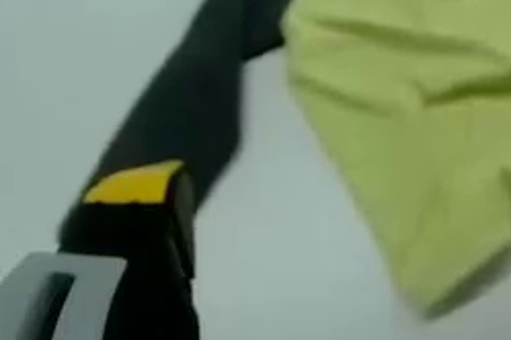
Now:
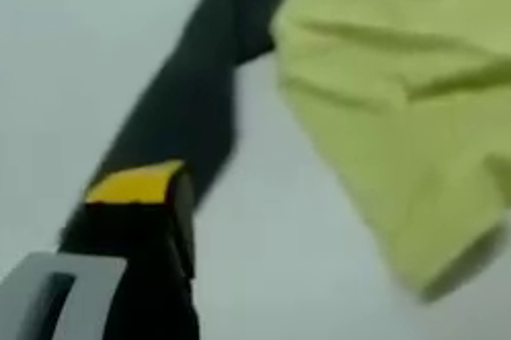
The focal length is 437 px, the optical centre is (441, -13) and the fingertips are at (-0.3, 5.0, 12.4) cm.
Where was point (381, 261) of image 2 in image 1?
[387, 275]
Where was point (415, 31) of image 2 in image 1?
[433, 32]
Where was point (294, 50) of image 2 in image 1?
[305, 46]
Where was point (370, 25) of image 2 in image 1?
[386, 24]
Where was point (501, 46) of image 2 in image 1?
out of view
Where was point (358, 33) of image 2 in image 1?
[373, 32]
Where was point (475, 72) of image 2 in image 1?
[494, 78]
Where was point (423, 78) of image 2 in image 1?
[440, 83]
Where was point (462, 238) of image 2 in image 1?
[473, 255]
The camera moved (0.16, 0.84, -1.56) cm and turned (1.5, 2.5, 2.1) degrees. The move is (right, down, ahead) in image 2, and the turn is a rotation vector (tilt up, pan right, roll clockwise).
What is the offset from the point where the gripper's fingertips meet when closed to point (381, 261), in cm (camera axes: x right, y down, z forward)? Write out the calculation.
Match in image 1: (387, 275)
Lens distortion: too large to triangulate
Depth by eye ≈ 20.4 cm
Right of the camera ≈ -3.3 cm
Down from the camera ≈ 15.1 cm
From the fingertips = (right, down, depth) - fingertips = (-3.3, 15.1, 20.4) - (-0.3, 5.0, 12.4) = (-3.0, 10.1, 8.0) cm
Between the fingers? no
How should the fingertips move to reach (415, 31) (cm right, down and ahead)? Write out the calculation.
Match in image 1: (433, 32)
Lens distortion: small
With the camera's turn undone = (433, 32) rotated by (-1.5, -2.5, -2.1) degrees = (416, 44)
Shift in y = 44 - 31 = 13 px
Pixels from centre = 44 - (-13) = 57 px
Depth = (focal length × move down - pixels from centre × move ahead) / shift = (437 × 0.84 - 57 × (-1.56)) / 13 = (367.08 - (-88.92)) / 13 = 456 / 13 = 35.1 cm
Right of the camera = (x - centre x) × depth / focal length = (415 - 441) × 35.1 / 437 = -2.1 cm
Down from the camera = (y - centre y) × depth / focal length = (31 - (-13)) × 35.1 / 437 = 3.5 cm
From the fingertips = (right, down, depth) - fingertips = (-2.1, 3.5, 35.1) - (-0.3, 5.0, 12.4) = (-1.8, -1.5, 22.7) cm
Between the fingers? no
